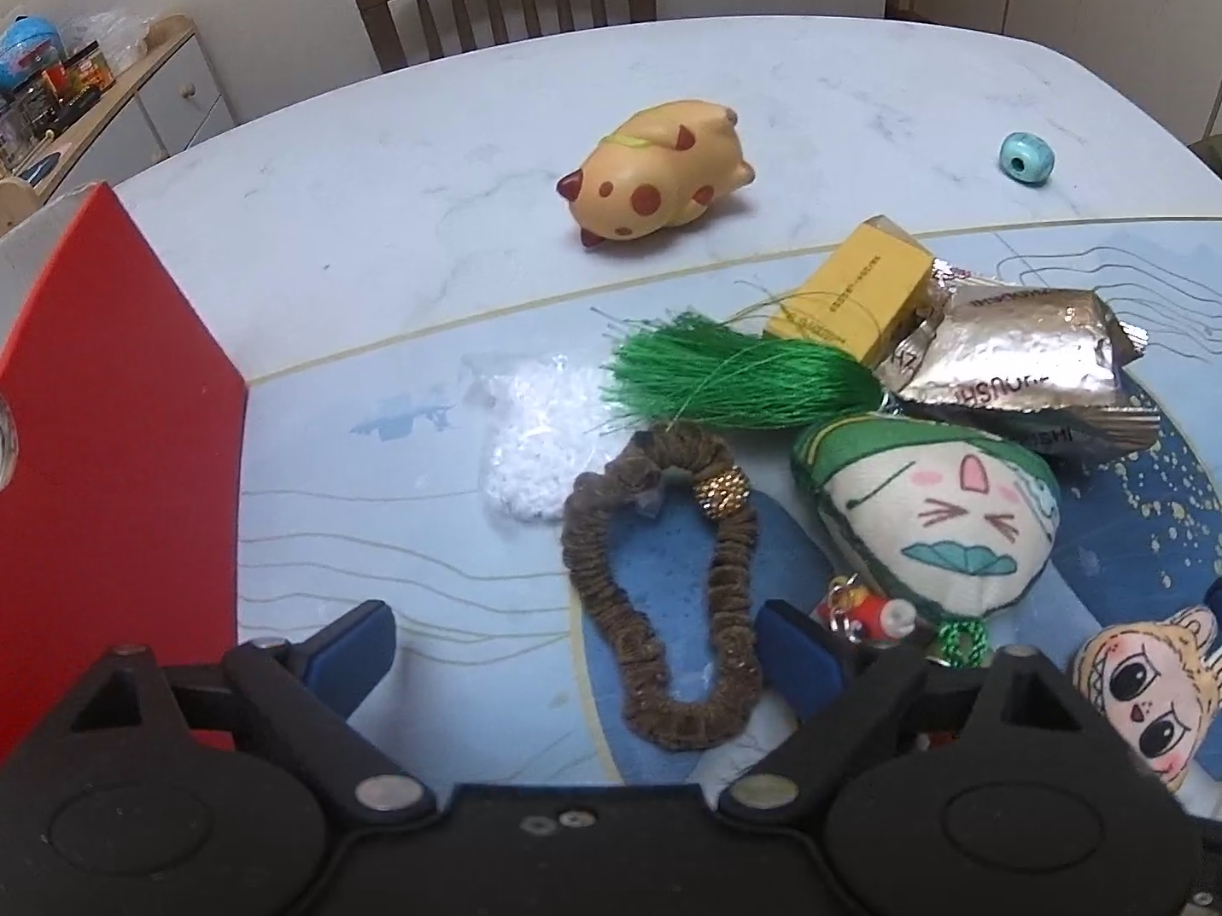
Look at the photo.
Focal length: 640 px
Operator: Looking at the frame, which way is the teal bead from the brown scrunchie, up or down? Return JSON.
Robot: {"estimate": "up"}
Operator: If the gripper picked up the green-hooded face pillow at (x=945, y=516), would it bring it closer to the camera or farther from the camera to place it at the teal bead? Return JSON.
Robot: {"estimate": "farther"}
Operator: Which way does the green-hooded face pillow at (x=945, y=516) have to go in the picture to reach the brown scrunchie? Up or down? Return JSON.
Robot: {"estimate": "down"}
